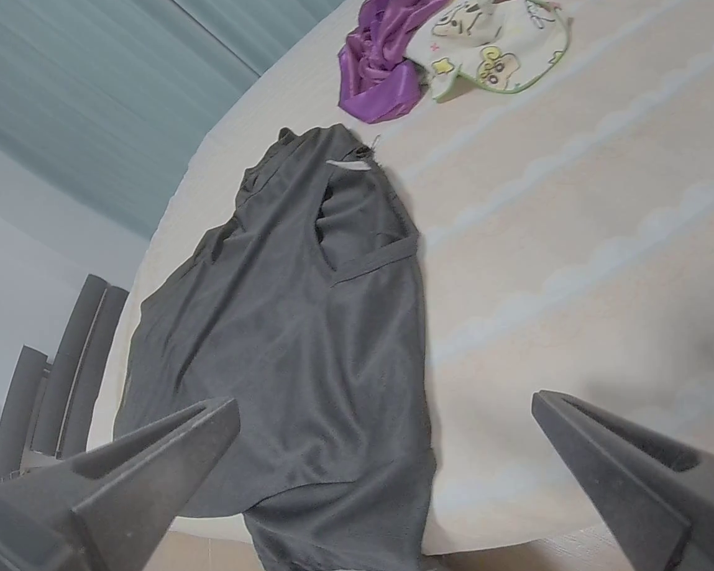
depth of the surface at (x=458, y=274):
19.1 centimeters
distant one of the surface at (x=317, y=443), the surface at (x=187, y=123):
The surface at (x=187, y=123)
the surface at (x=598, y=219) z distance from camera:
14.1 centimeters
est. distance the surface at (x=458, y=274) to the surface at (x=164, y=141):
212.0 centimeters
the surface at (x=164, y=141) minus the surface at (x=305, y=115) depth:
118.0 centimeters
